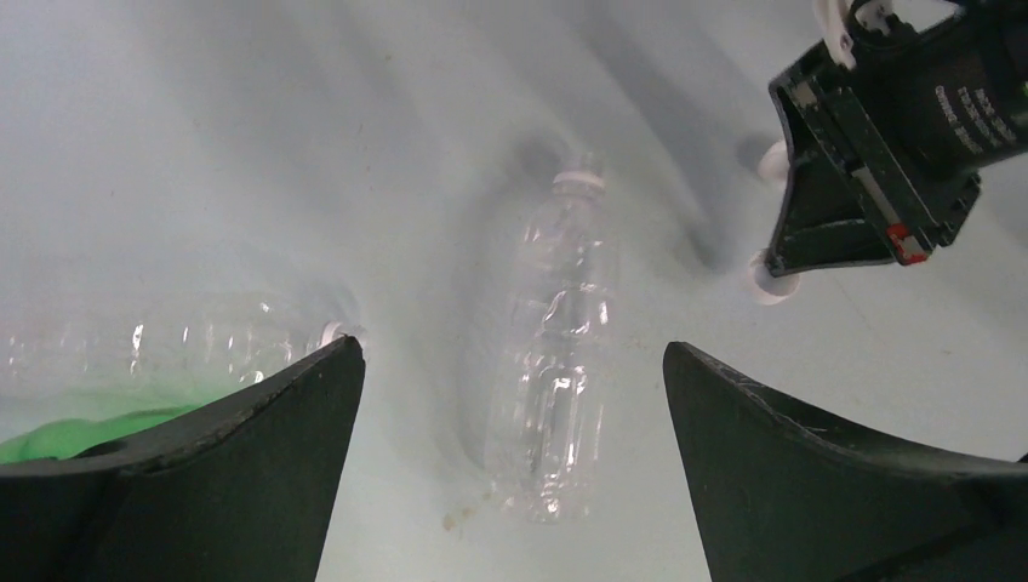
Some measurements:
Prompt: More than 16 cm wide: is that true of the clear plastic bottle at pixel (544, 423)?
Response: No

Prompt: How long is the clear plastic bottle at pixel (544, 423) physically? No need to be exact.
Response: 23 cm

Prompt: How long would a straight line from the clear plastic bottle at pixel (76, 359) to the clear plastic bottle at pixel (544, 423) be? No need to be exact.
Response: 31 cm

